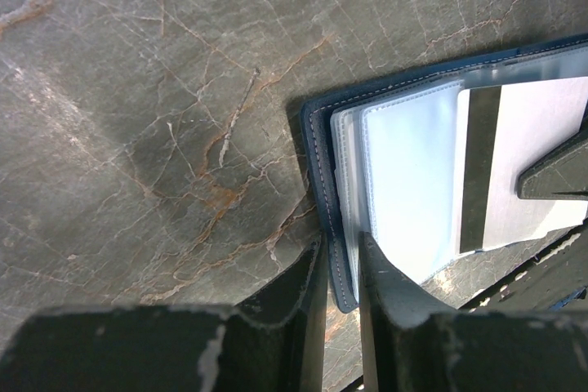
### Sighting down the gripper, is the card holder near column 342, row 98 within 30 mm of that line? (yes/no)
No.

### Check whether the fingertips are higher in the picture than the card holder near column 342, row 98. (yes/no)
No.

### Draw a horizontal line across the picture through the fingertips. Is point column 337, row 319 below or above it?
Below.

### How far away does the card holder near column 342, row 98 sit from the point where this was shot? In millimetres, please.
130

